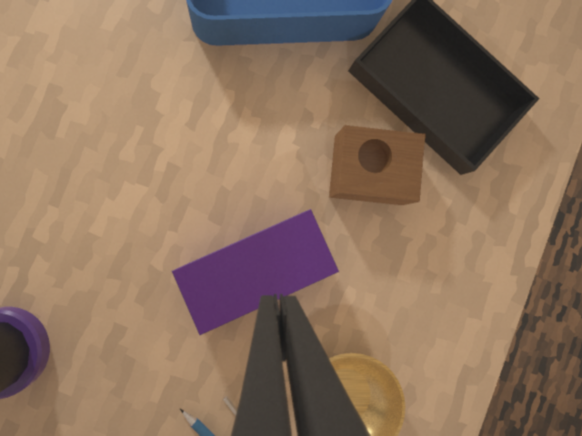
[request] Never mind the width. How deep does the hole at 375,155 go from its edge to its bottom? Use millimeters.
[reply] 17 mm
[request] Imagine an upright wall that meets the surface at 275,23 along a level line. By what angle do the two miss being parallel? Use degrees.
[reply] 0°
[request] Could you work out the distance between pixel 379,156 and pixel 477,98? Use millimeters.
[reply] 144 mm
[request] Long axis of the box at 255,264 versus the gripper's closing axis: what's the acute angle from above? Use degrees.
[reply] 24°
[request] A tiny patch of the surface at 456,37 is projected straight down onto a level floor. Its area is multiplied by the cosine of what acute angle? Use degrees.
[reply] 90°
